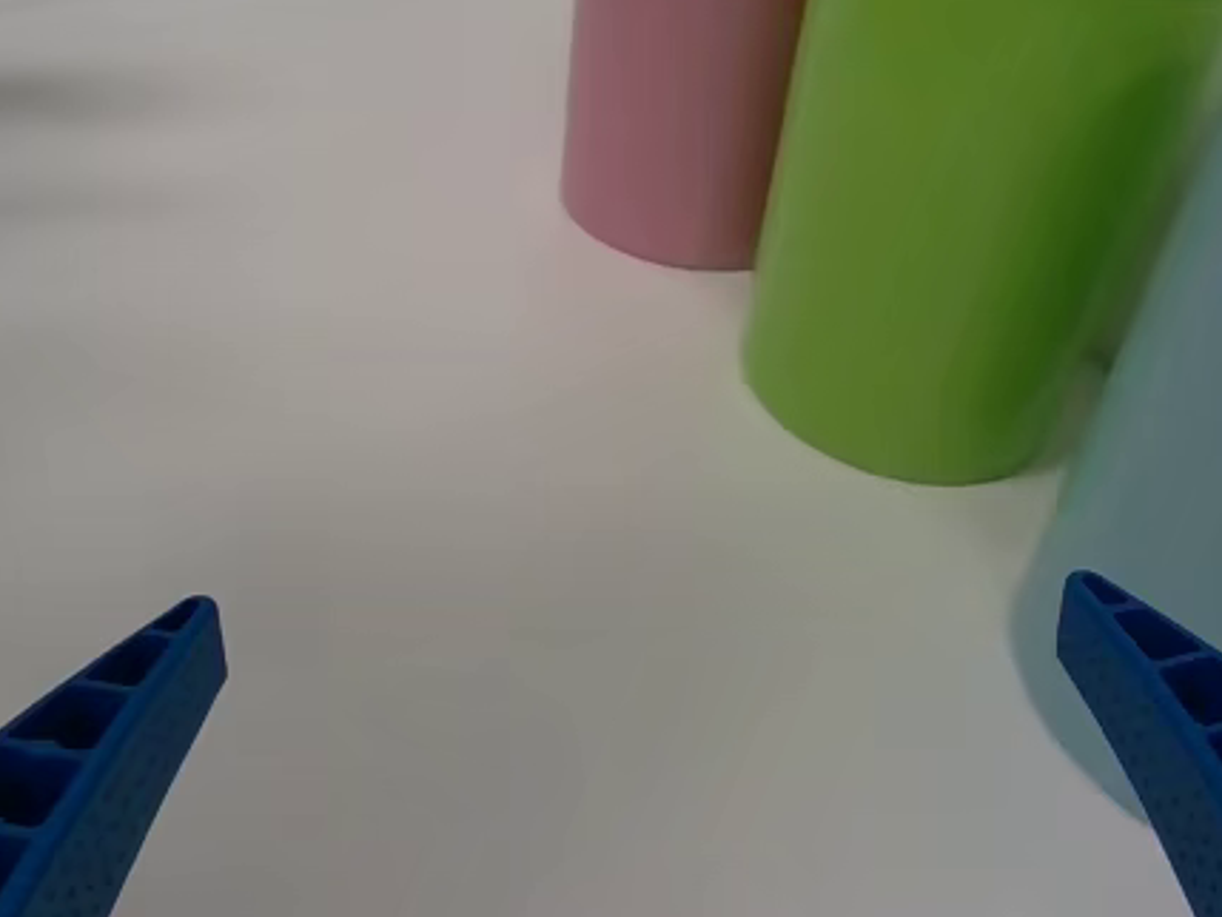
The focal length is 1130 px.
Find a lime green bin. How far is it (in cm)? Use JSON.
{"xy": [981, 118], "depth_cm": 38.3}
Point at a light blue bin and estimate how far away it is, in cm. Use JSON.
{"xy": [1209, 459], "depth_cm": 30.6}
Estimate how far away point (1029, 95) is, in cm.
37.4
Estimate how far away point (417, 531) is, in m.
0.42
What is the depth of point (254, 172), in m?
0.62
